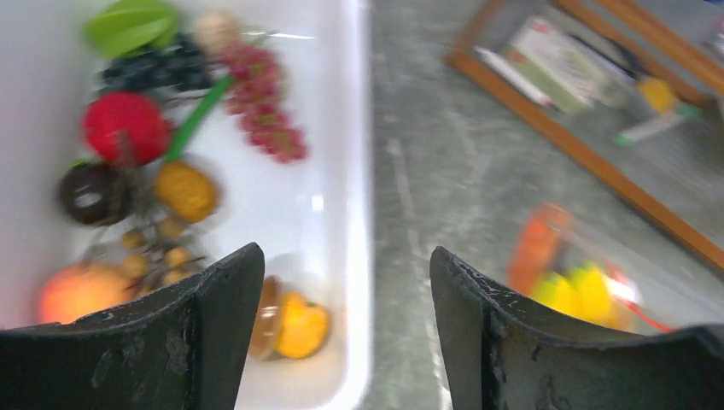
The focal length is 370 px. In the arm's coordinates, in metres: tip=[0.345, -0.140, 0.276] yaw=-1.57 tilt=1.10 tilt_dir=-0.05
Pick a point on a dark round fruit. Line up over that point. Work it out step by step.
Dark round fruit: pixel (94, 190)
Where the gripper would land: (330, 273)
Gap right in the picture ≈ -0.226 m
Gap up in the picture ≈ 0.072 m
Picture right, in the arm's axes = (cos(yaw), sin(yaw)) = (cos(-1.57), sin(-1.57)) = (0.001, -1.000)
Picture up, in the arm's axes = (-sin(yaw), cos(yaw)) = (1.000, 0.001)
Move = gap right * picture right + gap up * picture up = -0.226 * (0.001, -1.000) + 0.072 * (1.000, 0.001) = (0.072, 0.226) m
Target = tip + move = (0.345, -0.140) + (0.072, 0.226) = (0.417, 0.086) m
Length of the move = sqrt(0.072^2 + 0.226^2) = 0.237 m
Lined up before the move (within 0.02 m)? 0.237 >= 0.02, so no
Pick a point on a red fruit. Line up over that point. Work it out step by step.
Red fruit: pixel (121, 114)
Where the gripper would land: (330, 273)
Gap right in the picture ≈ -0.203 m
Gap up in the picture ≈ 0.142 m
Picture right, in the arm's axes = (cos(yaw), sin(yaw)) = (cos(-1.57), sin(-1.57)) = (0.001, -1.000)
Picture up, in the arm's axes = (-sin(yaw), cos(yaw)) = (1.000, 0.001)
Move = gap right * picture right + gap up * picture up = -0.203 * (0.001, -1.000) + 0.142 * (1.000, 0.001) = (0.142, 0.203) m
Target = tip + move = (0.345, -0.140) + (0.142, 0.203) = (0.487, 0.063) m
Length of the move = sqrt(0.142^2 + 0.203^2) = 0.248 m
Lined up before the move (within 0.02 m)? 0.248 >= 0.02, so no
